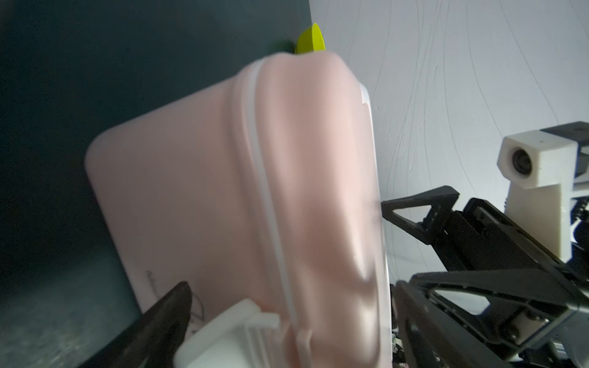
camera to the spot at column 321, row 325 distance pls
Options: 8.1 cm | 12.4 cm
8.1 cm
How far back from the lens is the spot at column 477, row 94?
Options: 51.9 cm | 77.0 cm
51.9 cm
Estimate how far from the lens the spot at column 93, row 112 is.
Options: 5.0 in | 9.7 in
5.0 in
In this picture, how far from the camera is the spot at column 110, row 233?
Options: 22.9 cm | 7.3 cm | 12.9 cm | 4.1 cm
12.9 cm
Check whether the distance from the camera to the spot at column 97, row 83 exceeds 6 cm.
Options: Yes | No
Yes
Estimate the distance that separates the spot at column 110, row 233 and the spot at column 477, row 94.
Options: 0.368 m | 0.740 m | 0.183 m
0.740 m
